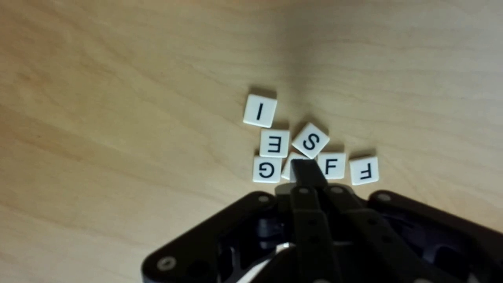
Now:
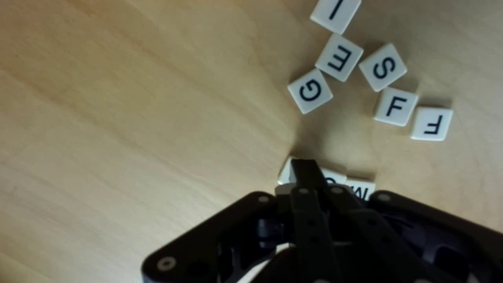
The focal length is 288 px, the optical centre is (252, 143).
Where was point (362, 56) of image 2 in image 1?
[291, 137]
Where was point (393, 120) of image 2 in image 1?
[332, 176]
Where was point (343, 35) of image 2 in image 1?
[271, 127]
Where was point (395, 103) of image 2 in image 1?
[329, 163]
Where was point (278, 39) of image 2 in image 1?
[224, 142]
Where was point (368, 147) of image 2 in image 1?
hidden
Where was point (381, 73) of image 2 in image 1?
[310, 146]
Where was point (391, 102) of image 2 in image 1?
[325, 164]
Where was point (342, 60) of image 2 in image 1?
[277, 145]
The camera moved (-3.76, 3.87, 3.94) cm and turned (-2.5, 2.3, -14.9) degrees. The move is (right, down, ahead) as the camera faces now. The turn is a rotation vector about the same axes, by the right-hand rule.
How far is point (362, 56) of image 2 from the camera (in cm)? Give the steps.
In image 1: (291, 137)
Lens distortion: small
Without the rotation = (291, 137) rotated by (2.5, -2.3, 14.9) degrees = (281, 133)
Disparity in x = 281 − 362 = -81 px
Pixels from centre = 281 − 252 = 29 px
Depth = (focal length × move right − pixels from centre × move ahead) ÷ disparity = (288 × (-3.76) − 29 × 3.94) ÷ (-81) = (-1082.88 − 114.26) ÷ (-81) = -1197.14 ÷ (-81) = 14.8 cm
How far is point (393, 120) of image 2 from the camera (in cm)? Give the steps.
In image 1: (332, 176)
Lens distortion: small
Without the rotation = (332, 176) rotated by (2.5, -2.3, 14.9) degrees = (310, 181)
Disparity in x = 310 − 393 = -83 px
Pixels from centre = 310 − 252 = 58 px
Depth = (focal length × move right − pixels from centre × move ahead) ÷ disparity = (288 × (-3.76) − 58 × 3.94) ÷ (-83) = (-1082.88 − 228.52) ÷ (-83) = -1311.4 ÷ (-83) = 15.8 cm
